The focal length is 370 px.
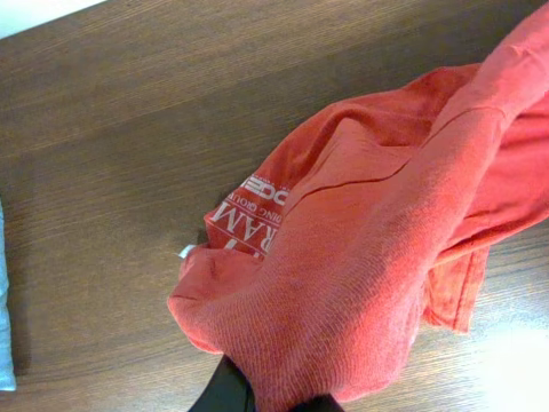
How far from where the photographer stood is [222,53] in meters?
0.41

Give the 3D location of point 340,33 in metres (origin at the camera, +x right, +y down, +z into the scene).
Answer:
(0.071, -0.186, 0.401)

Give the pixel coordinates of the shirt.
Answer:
(384, 239)

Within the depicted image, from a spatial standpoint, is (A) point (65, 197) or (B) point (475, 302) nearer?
(B) point (475, 302)

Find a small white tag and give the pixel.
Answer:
[185,252]

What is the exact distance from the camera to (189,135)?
414mm

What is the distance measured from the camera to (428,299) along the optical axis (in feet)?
1.21

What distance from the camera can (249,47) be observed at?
1.349 feet

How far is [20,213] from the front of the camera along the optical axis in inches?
16.95

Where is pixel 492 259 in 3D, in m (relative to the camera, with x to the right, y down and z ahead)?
(0.219, 0.054, 0.374)

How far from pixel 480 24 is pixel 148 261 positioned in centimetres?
43.6

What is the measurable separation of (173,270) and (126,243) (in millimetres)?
63

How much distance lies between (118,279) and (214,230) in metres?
0.13

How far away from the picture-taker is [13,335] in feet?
1.39

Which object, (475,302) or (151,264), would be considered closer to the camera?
(475,302)

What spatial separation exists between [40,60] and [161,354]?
0.37 meters

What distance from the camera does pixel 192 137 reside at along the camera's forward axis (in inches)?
16.27

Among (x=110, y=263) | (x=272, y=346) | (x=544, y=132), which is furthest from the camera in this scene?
(x=110, y=263)

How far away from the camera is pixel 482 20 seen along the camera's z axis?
0.39 m
